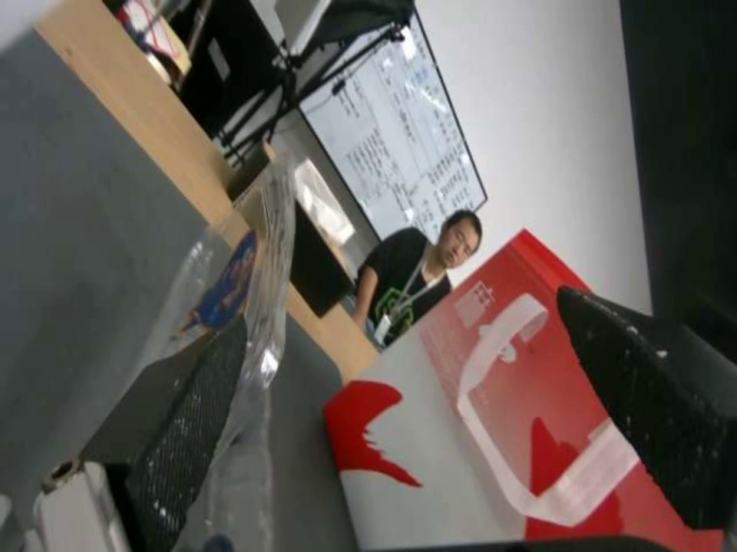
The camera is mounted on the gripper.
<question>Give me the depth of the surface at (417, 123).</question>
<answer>Depth: 262 centimetres.</answer>
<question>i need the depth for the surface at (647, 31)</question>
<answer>Its depth is about 284 centimetres.</answer>
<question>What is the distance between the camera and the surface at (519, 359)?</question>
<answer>Around 33 centimetres.</answer>
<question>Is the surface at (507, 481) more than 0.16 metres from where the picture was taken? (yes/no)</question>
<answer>yes</answer>
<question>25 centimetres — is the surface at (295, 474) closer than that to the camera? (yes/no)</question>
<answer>no</answer>
